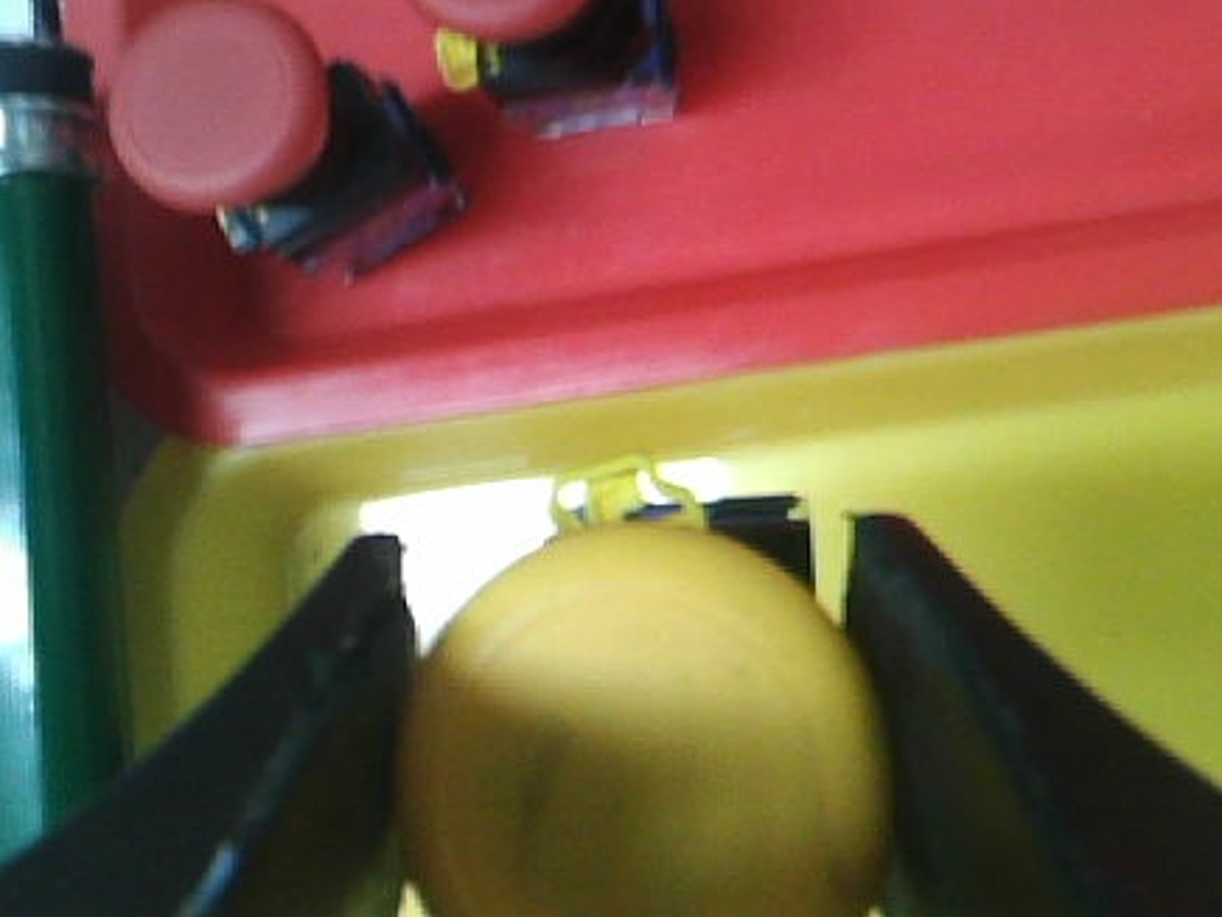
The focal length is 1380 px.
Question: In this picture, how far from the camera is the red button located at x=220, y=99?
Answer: Approx. 0.230m.

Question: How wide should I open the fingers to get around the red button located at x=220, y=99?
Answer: Approx. 0.036m.

